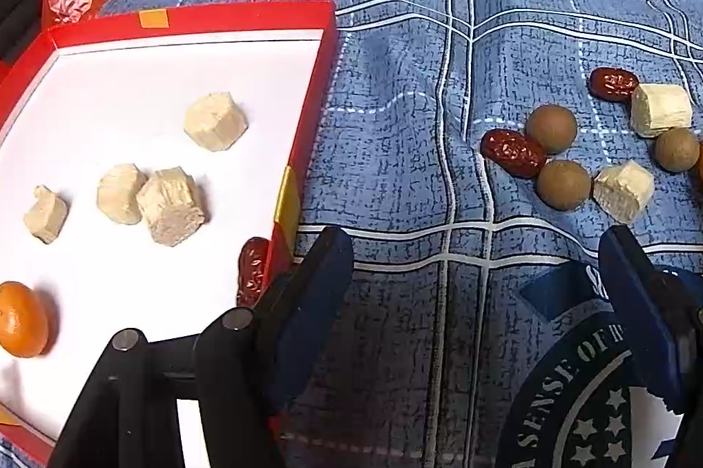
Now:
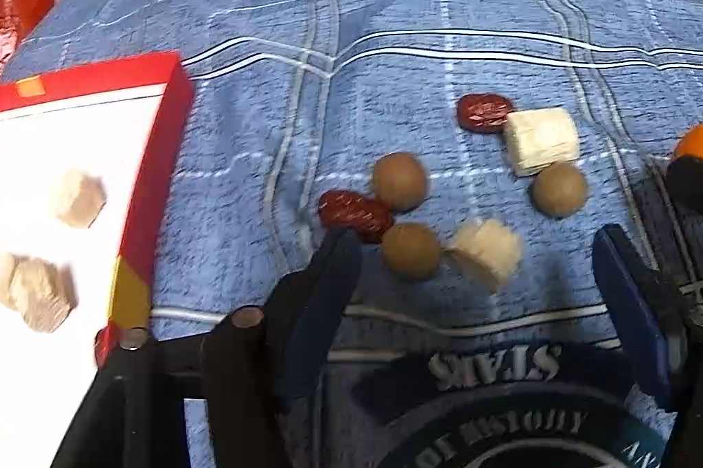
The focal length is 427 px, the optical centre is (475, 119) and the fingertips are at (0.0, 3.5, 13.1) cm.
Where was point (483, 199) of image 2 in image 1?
[613, 153]
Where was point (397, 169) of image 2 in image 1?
[553, 116]
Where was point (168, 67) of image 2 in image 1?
[325, 13]
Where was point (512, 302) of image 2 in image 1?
[640, 234]
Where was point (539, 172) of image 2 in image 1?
[660, 135]
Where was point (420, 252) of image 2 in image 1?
[575, 183]
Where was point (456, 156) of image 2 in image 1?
[590, 117]
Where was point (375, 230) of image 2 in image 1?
[534, 165]
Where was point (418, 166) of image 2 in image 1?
[570, 116]
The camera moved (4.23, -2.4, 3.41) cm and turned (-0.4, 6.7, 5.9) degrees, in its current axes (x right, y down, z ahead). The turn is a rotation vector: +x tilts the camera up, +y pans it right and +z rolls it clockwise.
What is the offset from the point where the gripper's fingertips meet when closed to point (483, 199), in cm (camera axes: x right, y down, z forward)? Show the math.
Same point in image 1: (613, 153)
Lens distortion: too large to triangulate
Depth by eye ~ 17.4 cm
Right of the camera = (x - centre x) * depth / focal length = (483 - 475) * 17.4 / 427 = 0.3 cm
Down from the camera = (y - centre y) * depth / focal length = (199 - 119) * 17.4 / 427 = 3.3 cm
From the fingertips = (right, down, depth) - fingertips = (0.3, 3.3, 17.4) - (0.0, 3.5, 13.1) = (0.3, -0.2, 4.3) cm
If I closed now, would that point be between the fingertips? no
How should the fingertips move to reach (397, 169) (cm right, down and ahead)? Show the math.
Same point in image 1: (553, 116)
Lens distortion: small
With the camera's turn undone = (553, 116) rotated by (0.4, -6.7, -5.9) degrees = (501, 108)
Parallax in x = 501 - 397 = 104 px
Pixels from centre = 501 - 475 = 26 px
Depth = (focal length * move right - pixels from centre * move ahead) / parallax = (427 * 4.23 - 26 * 3.41) / 104 = (1806.21 - 88.66) / 104 = 1717.55 / 104 = 16.5 cm
Right of the camera = (x - centre x) * depth / focal length = (397 - 475) * 16.5 / 427 = -3.0 cm
Down from the camera = (y - centre y) * depth / focal length = (169 - 119) * 16.5 / 427 = 1.9 cm
From the fingertips = (right, down, depth) - fingertips = (-3.0, 1.9, 16.5) - (0.0, 3.5, 13.1) = (-3.0, -1.6, 3.4) cm
If I closed now, would that point be between the fingertips? no
